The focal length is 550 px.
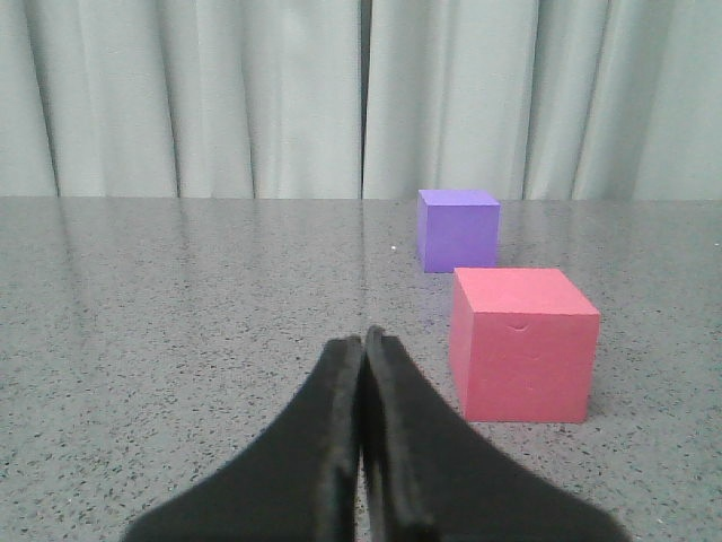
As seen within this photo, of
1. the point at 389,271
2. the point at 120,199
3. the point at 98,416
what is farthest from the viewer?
the point at 120,199

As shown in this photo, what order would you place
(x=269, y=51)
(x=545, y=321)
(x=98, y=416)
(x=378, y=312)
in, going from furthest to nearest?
(x=269, y=51) → (x=378, y=312) → (x=98, y=416) → (x=545, y=321)

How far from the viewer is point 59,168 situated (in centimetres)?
71.5

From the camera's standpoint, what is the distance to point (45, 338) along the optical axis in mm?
356

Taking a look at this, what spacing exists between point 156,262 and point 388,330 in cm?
24.0

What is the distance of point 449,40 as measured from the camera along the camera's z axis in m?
0.665

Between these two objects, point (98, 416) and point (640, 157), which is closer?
point (98, 416)

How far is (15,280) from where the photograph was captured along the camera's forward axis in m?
0.451

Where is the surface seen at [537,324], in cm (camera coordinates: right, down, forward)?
(8.2, 3.7, 25.8)

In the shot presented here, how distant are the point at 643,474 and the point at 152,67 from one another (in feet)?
2.131

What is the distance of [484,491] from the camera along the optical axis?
0.064 metres

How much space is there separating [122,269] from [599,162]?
22.69 inches

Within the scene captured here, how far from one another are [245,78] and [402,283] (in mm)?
380

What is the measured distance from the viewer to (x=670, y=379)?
31.4 cm

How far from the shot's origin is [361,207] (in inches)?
27.05

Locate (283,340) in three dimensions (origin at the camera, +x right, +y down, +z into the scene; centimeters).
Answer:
(-5.0, 6.1, 35.4)

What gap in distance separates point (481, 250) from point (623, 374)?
0.558 ft

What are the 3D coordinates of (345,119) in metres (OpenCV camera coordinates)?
(-0.020, -0.159, 0.693)

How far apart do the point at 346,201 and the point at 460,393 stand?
45.1cm

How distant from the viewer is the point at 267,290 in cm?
43.0

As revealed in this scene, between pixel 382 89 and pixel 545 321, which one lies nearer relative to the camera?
pixel 545 321

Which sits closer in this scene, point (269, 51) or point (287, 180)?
point (269, 51)

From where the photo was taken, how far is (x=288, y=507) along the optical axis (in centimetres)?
6.1
